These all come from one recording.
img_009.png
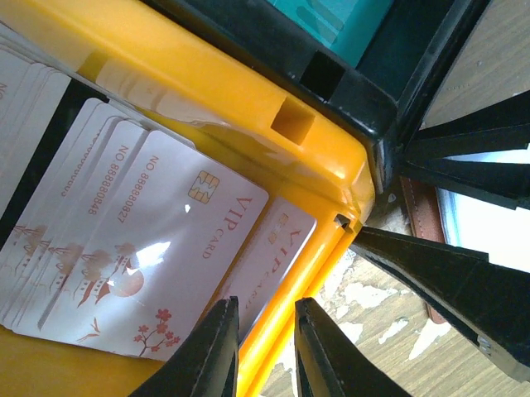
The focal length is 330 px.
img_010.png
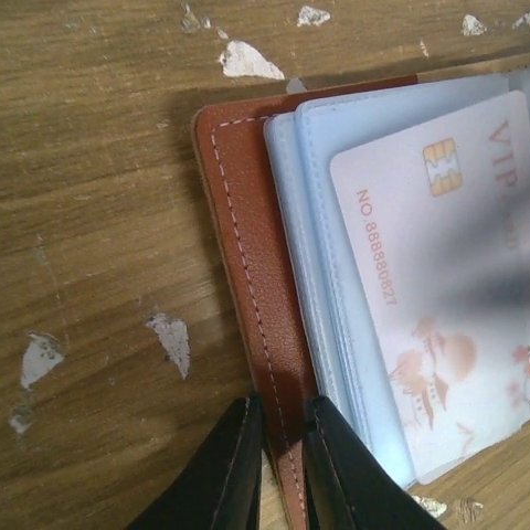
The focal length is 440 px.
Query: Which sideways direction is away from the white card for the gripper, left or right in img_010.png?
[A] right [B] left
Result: [B] left
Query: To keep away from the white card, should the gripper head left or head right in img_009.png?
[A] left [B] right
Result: [B] right
